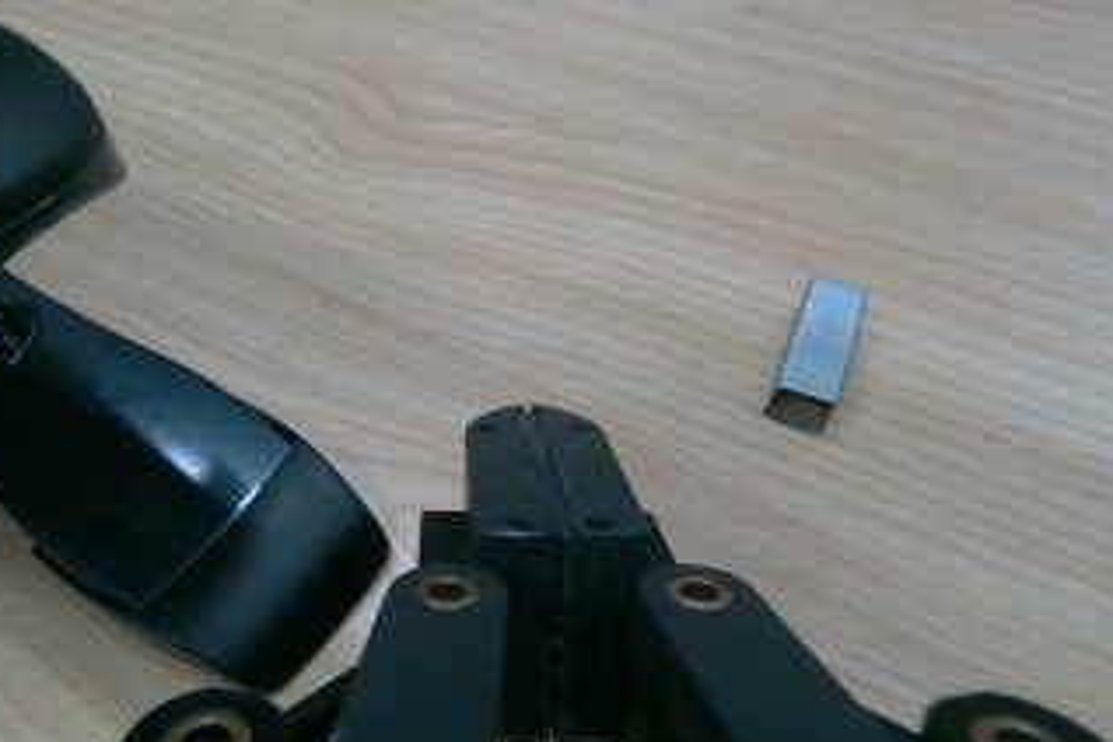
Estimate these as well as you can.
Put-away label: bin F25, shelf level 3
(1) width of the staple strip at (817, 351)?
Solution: Roughly 1.3 centimetres
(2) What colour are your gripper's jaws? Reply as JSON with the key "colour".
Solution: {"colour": "black"}
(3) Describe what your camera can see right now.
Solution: A pale wood-grain surface fills most of the view, with a small silvery bar-shaped item lying on the right. A glossy black object with rounded ends extends in from the left edge. Your black gripper is at the bottom centre, with its jaws together.
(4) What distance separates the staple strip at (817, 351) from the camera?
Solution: Roughly 16.3 centimetres
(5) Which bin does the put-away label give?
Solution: Bin F25
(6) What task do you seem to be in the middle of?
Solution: Probably picking up a small metal item
